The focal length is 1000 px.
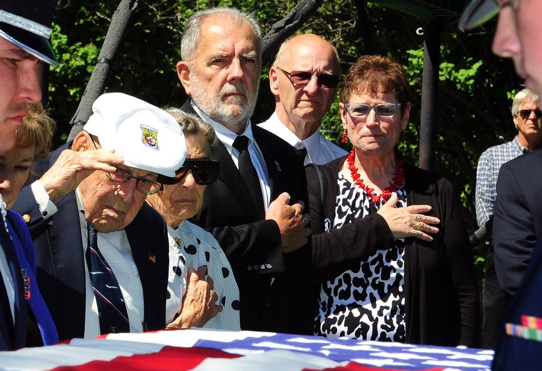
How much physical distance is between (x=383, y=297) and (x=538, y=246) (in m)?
2.98

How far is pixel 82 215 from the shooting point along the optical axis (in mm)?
3453

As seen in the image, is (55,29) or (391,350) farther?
(55,29)

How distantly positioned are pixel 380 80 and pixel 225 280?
1.51 m

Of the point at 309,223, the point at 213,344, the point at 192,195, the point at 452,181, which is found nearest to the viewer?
the point at 213,344

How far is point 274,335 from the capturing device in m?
2.82

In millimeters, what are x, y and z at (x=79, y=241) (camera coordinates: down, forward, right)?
(188, 3345, -645)

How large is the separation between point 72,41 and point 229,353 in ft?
45.2

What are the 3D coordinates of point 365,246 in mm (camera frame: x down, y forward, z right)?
(275, 4505, 420)

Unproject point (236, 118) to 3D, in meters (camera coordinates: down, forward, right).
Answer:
(-0.32, 4.77, -0.16)

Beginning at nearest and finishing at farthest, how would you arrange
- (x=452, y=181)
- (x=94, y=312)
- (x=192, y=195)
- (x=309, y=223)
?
(x=94, y=312) < (x=192, y=195) < (x=309, y=223) < (x=452, y=181)

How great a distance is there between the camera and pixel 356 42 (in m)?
13.4

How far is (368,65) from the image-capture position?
16.9 feet

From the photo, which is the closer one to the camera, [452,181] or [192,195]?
[192,195]

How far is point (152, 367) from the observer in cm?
201

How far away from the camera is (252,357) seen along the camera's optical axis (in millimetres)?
2135

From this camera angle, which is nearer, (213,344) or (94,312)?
(213,344)

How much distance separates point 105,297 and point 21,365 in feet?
4.62

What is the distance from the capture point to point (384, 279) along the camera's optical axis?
4618 mm

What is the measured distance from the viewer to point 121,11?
250 inches

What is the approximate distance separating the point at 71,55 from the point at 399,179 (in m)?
10.4

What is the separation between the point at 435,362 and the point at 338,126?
422 inches

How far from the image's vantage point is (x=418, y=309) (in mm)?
4533
